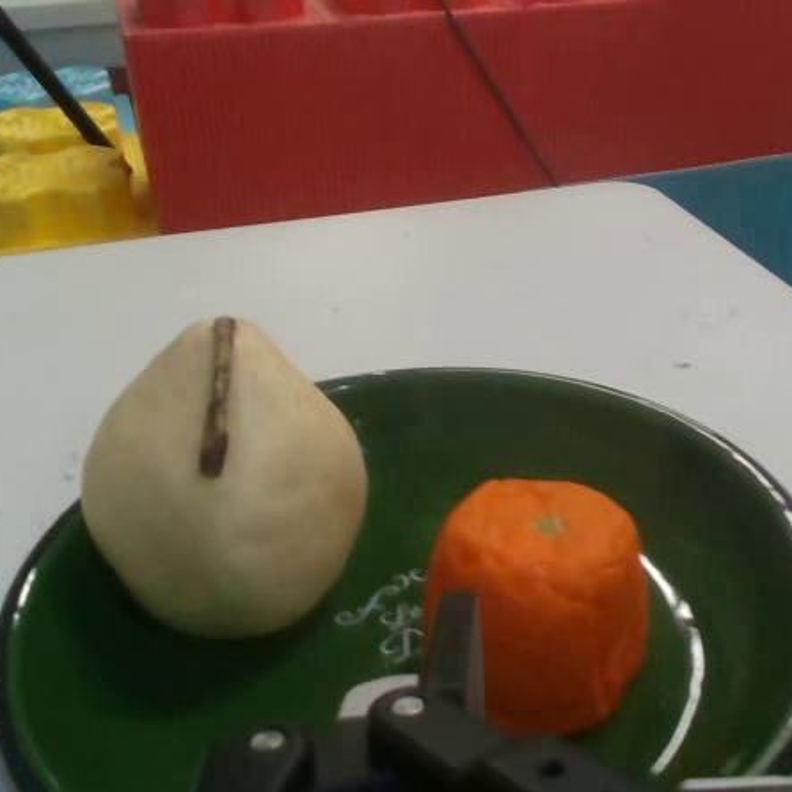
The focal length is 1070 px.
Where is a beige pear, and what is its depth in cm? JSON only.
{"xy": [226, 475], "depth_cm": 27.4}
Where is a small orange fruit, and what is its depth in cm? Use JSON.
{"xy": [546, 551], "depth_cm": 27.2}
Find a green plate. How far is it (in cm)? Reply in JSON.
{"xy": [109, 700], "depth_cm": 28.6}
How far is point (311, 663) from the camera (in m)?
0.31
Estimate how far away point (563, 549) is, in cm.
27.4
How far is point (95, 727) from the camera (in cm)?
27.4
